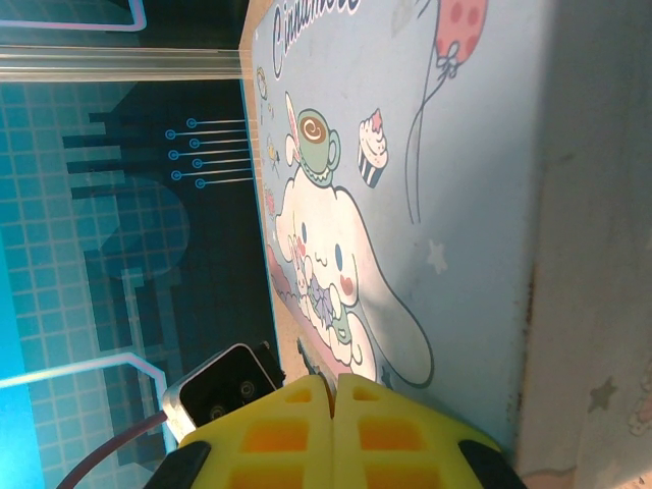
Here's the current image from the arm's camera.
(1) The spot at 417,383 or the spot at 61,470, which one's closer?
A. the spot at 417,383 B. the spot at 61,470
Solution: A
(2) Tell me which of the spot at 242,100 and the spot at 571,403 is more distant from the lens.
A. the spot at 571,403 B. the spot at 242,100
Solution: B
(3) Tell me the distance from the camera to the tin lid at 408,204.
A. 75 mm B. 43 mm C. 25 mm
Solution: A
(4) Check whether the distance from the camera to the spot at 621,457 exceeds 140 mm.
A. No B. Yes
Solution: A
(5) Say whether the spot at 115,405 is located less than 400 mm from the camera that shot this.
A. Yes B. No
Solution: B
